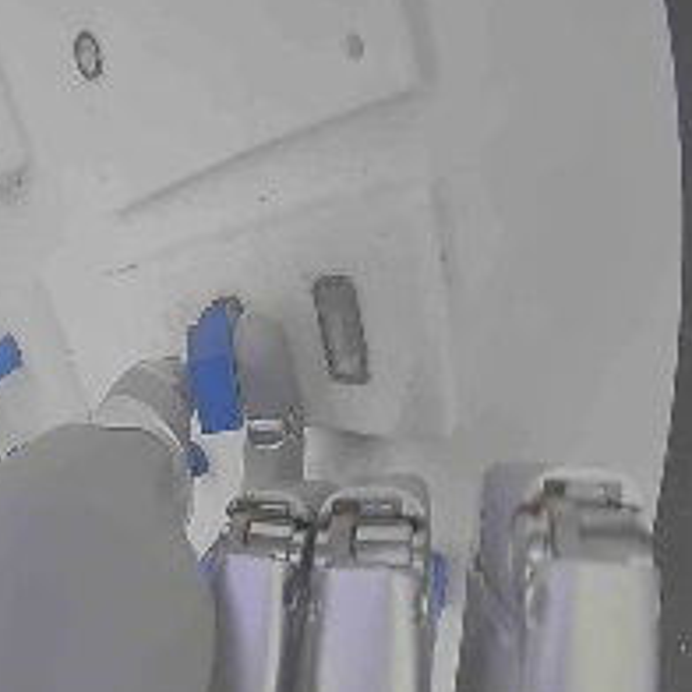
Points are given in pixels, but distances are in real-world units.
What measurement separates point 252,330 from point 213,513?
107mm

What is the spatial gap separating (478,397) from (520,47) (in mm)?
66

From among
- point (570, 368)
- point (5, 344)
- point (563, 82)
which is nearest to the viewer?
point (563, 82)

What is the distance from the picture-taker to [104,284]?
16.3cm

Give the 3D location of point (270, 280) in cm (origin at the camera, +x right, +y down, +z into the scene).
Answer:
(-2.0, -1.4, 13.1)

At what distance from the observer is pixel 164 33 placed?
11.3 cm

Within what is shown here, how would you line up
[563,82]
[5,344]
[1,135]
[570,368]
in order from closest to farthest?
[563,82]
[570,368]
[1,135]
[5,344]

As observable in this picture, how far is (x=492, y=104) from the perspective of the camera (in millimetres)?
99

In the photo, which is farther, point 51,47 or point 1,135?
point 1,135

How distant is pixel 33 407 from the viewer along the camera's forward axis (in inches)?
8.95

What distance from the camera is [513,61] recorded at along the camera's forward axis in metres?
0.09

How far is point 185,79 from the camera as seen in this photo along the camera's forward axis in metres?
0.12

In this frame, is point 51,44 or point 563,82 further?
point 51,44

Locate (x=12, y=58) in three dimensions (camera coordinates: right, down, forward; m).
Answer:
(-0.118, -0.096, 0.144)

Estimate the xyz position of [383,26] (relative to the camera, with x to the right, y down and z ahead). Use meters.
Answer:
(0.010, -0.052, 0.095)

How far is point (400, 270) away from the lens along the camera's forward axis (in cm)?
11.5

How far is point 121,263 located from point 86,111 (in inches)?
1.89

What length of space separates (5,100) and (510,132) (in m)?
0.18

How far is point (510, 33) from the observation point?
9.2cm

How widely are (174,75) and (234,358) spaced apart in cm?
6.3

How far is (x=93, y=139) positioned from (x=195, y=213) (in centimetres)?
4.1

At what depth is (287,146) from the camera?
0.400 feet
